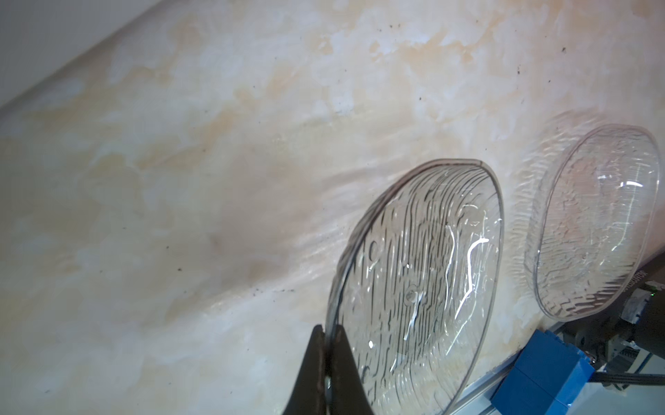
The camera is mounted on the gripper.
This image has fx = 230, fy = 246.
### When you look at this picture and think about how far things are from the camera, which would you say is nearer, the spot at pixel (232, 179) or the spot at pixel (520, 89)? Use a full sentence.
Of the two, the spot at pixel (232, 179) and the spot at pixel (520, 89), the one nearest the camera is the spot at pixel (232, 179).

### Given the spot at pixel (249, 261) and the spot at pixel (536, 312), return the one farther from the camera. Use a full sentence.
Of the spot at pixel (249, 261) and the spot at pixel (536, 312), the one with the larger depth is the spot at pixel (536, 312).

### I need to know: is the spot at pixel (476, 121) over 79 mm from the camera? (Y/N)
Y

